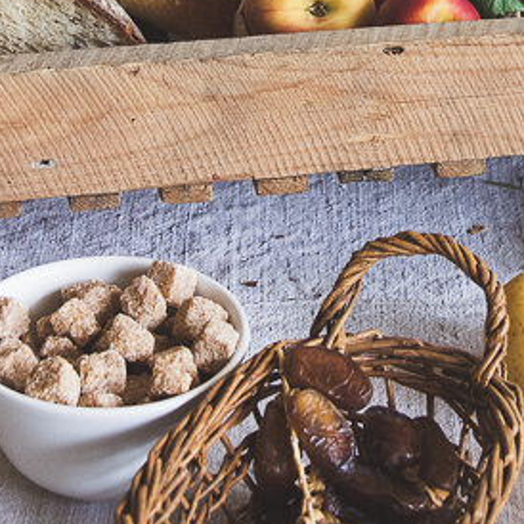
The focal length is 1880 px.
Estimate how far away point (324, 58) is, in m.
0.901
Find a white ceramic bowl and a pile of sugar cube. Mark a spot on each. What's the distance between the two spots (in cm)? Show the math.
White ceramic bowl: at (77, 429), depth ≈ 80.7 cm
Pile of sugar cube: at (111, 341), depth ≈ 83.4 cm
Difference across the image ≈ 3.5 cm
Depth difference = 83.4 − 80.7 = 2.7 cm
Straight-line distance = √(difference across the image² + depth difference²) = √(3.5² + 2.7²) = 4.4 cm
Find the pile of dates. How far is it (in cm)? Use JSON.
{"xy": [349, 482], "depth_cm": 75.5}
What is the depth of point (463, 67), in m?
0.915
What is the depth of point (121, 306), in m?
0.861
